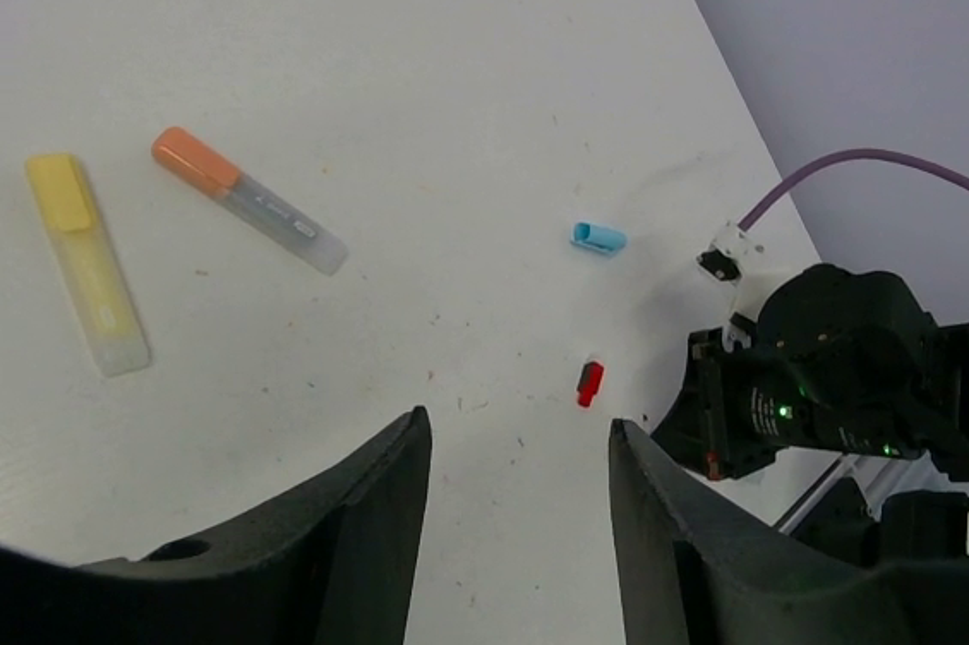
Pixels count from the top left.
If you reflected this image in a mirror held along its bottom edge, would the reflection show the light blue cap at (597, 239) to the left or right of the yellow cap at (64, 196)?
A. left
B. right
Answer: B
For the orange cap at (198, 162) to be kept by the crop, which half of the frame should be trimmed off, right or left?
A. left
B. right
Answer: B
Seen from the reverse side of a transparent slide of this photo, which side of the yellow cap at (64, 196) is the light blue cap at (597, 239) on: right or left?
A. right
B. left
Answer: B
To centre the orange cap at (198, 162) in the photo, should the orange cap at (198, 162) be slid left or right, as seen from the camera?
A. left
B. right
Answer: B
